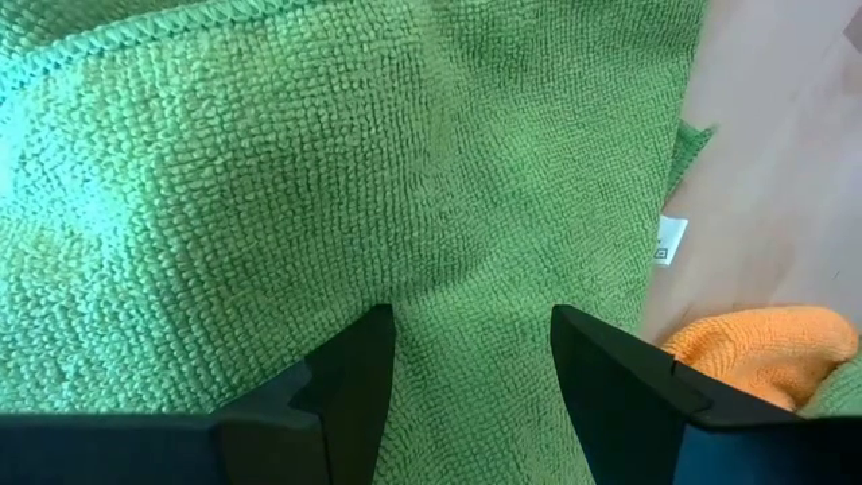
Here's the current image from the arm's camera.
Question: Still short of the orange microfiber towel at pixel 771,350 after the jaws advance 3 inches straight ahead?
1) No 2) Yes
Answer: 1

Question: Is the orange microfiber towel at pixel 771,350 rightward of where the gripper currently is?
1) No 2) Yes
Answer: 2

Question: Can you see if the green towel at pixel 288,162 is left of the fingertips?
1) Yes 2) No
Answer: 1

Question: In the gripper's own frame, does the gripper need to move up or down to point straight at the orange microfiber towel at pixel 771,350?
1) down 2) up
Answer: 1

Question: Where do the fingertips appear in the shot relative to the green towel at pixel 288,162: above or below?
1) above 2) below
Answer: 2

